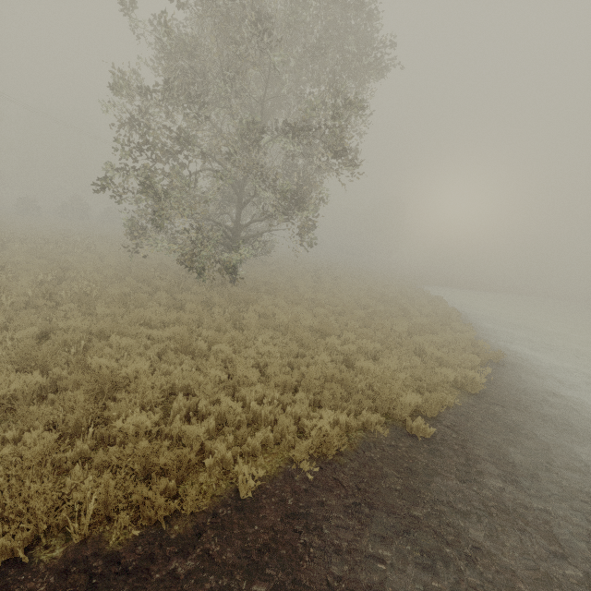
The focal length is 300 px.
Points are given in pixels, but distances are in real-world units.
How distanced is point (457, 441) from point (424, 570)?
11.4 feet

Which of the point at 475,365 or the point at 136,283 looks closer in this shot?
the point at 475,365

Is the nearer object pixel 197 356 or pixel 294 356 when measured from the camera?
pixel 197 356

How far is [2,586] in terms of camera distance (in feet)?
9.87

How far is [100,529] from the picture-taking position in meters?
3.64

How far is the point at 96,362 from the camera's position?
6285 mm

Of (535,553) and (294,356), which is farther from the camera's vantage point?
(294,356)

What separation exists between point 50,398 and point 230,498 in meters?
3.98

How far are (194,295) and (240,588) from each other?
37.0 ft

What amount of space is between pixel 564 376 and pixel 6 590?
1746 centimetres

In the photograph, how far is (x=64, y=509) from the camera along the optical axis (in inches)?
141

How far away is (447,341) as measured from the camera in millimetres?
13484

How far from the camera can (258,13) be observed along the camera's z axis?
9.14 m

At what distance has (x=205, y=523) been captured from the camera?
3980 millimetres

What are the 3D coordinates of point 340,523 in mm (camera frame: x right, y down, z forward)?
(656, 3334, 4328)

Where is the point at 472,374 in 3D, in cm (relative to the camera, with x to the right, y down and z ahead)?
(560, 250, 936)

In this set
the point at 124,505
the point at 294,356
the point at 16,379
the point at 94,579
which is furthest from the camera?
the point at 294,356

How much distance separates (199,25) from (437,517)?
17.1m

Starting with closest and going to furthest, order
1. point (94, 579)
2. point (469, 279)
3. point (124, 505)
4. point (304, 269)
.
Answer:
point (94, 579) < point (124, 505) < point (304, 269) < point (469, 279)

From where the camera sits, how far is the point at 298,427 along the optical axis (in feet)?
20.4
